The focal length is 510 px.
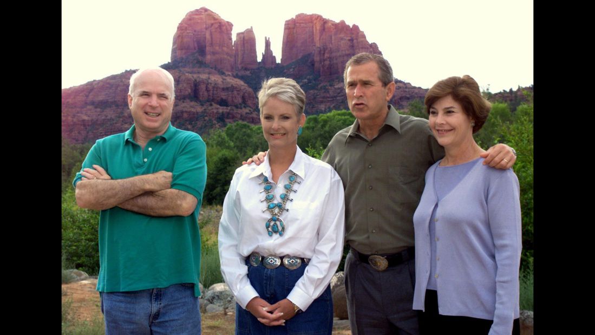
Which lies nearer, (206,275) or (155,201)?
(155,201)

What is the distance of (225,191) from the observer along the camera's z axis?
26.0 meters

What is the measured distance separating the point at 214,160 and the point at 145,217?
25366 mm

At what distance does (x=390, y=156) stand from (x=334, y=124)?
34674 millimetres

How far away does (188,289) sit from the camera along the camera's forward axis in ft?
10.8

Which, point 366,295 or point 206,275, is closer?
point 366,295

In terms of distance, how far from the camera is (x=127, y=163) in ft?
11.1

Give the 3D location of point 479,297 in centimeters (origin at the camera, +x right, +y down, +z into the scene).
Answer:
(103, 73, 286)

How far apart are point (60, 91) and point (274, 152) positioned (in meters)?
1.33

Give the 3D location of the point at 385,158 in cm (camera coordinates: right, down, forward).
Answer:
(63, -6, 367)

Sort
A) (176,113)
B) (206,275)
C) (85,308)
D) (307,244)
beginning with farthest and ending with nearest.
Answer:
(176,113), (206,275), (85,308), (307,244)

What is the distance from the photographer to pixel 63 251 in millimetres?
11711

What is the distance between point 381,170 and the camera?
3.64 metres

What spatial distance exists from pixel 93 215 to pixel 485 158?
1039 centimetres

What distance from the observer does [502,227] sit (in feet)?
9.16

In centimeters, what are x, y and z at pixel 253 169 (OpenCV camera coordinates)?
(-29, 1, 340)

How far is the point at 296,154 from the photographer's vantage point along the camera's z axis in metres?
3.37

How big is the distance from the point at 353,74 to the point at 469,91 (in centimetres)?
92

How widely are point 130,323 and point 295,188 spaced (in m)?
1.33

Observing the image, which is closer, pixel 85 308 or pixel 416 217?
pixel 416 217

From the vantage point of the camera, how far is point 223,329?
24.6ft

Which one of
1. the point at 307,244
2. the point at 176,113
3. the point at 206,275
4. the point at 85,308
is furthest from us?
the point at 176,113

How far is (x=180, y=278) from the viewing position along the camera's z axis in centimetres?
324
